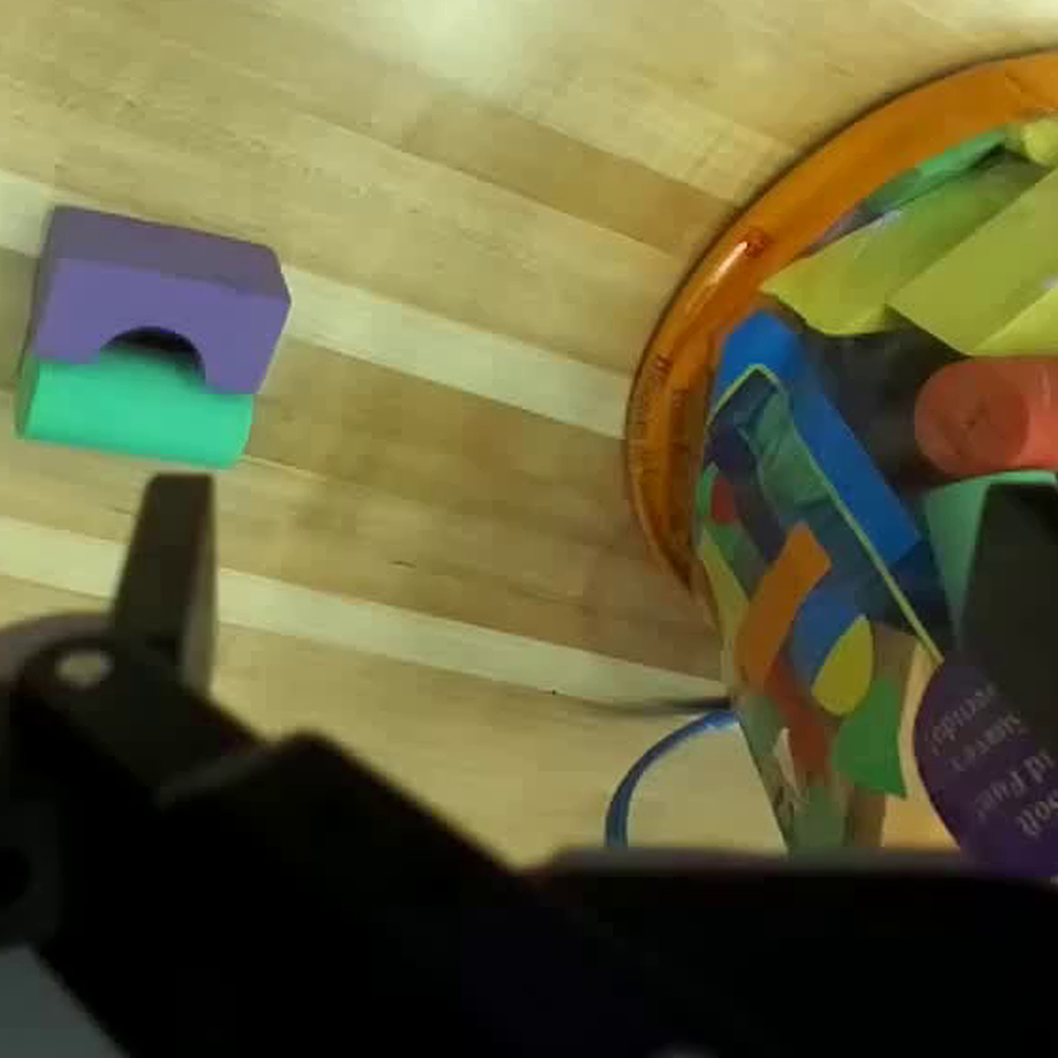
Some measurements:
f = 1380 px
I'm curious how wide the green block at [127, 404] is. (in cm) 3.5
Actual length of the green block at [127, 404], please. (in cm) 7.5
